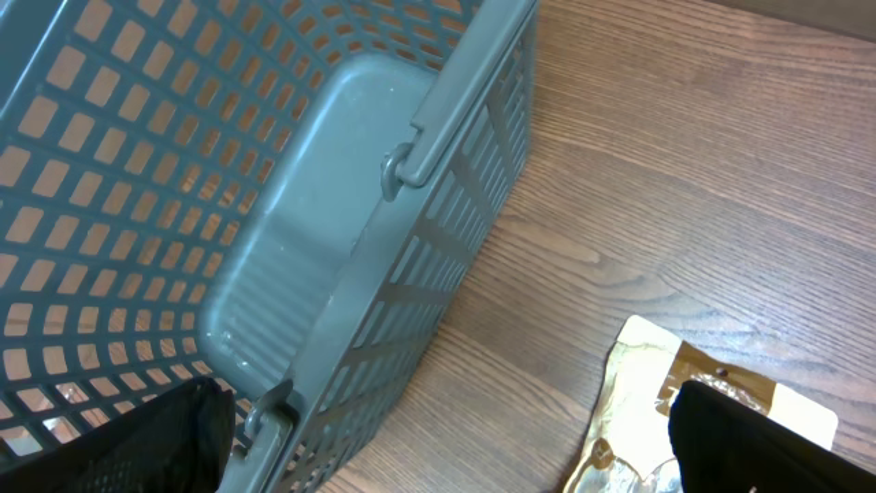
Query: The gripper tips — how far from the gray plastic basket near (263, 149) (centimeters)?
Result: 40.5 centimeters
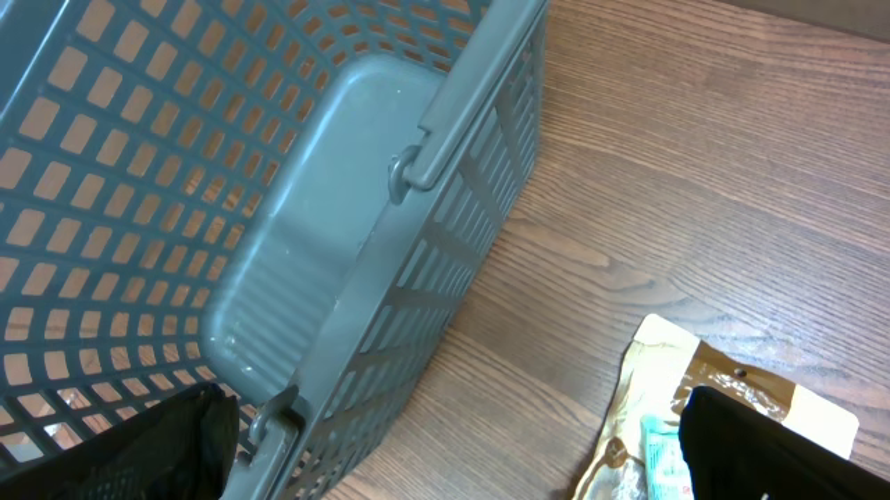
Query: The gripper tips — how far from the gray plastic basket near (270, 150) (centimeters)?
Result: 40.4 centimeters
